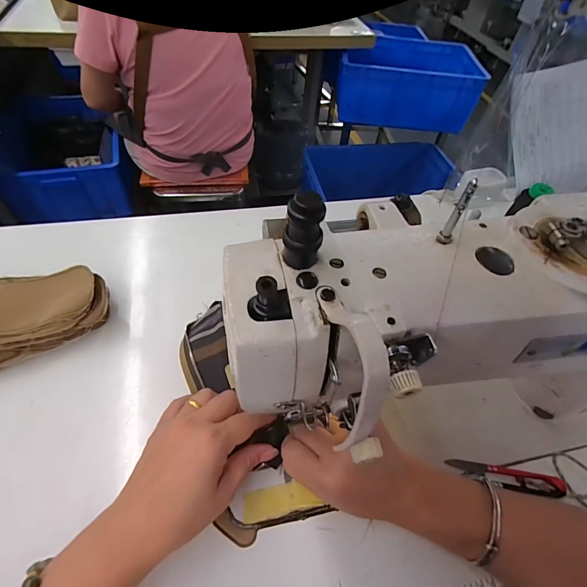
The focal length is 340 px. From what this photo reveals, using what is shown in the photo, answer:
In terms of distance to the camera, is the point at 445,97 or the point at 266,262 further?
the point at 445,97

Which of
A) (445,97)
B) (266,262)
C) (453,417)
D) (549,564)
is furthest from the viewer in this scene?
(445,97)

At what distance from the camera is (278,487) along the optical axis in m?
0.312

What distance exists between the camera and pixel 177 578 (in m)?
0.269

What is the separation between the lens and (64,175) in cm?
100.0

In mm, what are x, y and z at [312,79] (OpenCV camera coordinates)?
(80, -884, 1404)

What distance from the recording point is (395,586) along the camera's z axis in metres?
0.276

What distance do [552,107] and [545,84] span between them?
33mm

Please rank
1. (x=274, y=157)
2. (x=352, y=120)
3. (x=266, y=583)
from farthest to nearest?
1. (x=274, y=157)
2. (x=352, y=120)
3. (x=266, y=583)

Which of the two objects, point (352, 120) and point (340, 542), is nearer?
point (340, 542)

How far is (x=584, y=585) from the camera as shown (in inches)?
8.89

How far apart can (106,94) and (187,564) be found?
96.0 cm

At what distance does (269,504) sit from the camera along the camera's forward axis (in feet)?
1.000

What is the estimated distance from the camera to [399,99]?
119.8 centimetres

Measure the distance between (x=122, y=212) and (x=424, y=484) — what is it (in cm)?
117.3

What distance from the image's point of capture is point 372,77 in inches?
45.40

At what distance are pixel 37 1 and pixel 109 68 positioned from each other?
68.4 cm

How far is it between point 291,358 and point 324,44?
1344 mm

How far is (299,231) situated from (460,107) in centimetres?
130.3

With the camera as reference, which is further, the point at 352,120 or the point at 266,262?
the point at 352,120

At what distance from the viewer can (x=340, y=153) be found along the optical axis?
1366mm

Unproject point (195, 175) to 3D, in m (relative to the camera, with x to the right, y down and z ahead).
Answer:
(-0.285, -0.346, 0.993)

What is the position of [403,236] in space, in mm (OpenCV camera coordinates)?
(67, -35, 207)
